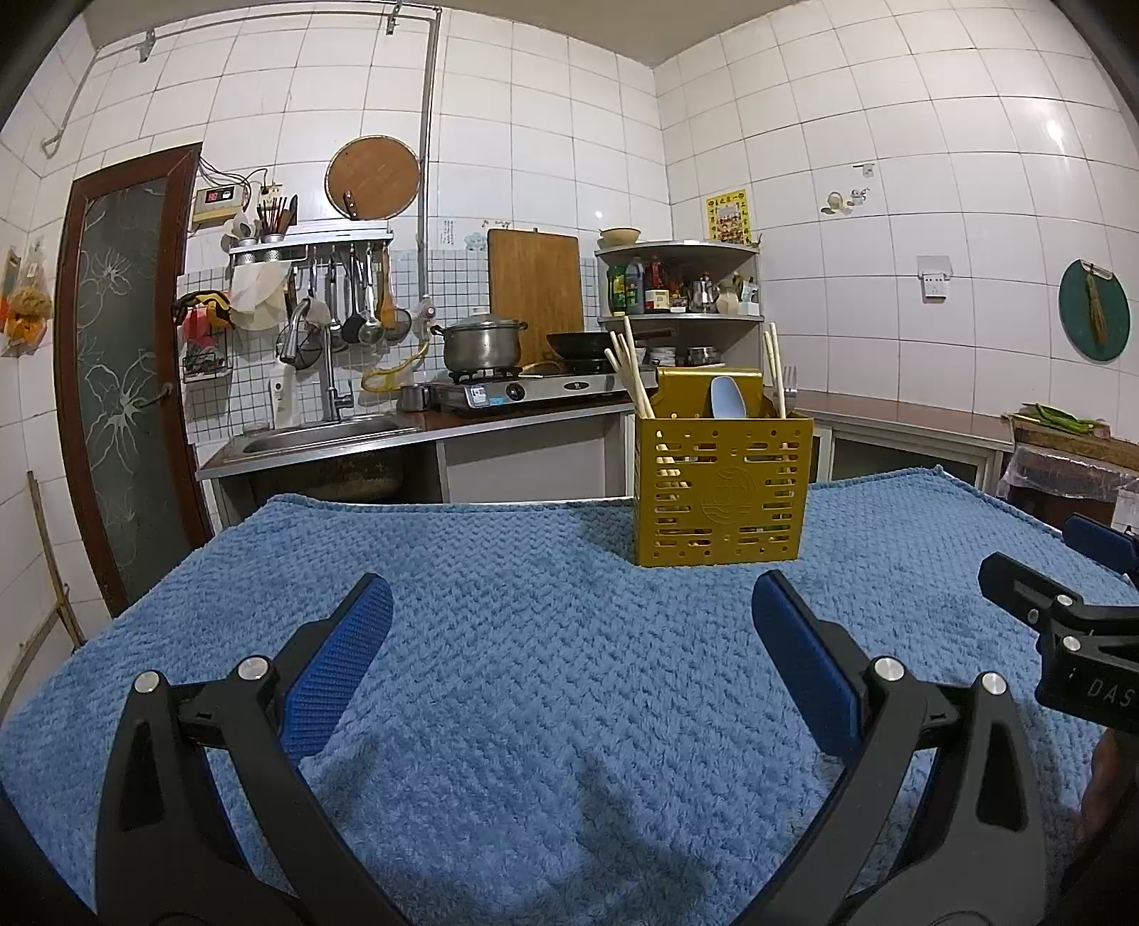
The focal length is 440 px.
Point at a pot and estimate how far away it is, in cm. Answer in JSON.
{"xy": [480, 342], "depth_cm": 127.4}
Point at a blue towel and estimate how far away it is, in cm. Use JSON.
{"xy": [571, 734], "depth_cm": 19.4}
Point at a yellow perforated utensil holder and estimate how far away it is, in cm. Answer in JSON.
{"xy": [721, 486], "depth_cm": 35.1}
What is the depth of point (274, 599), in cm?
29.9
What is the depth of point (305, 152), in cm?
111.3
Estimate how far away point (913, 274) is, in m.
1.173
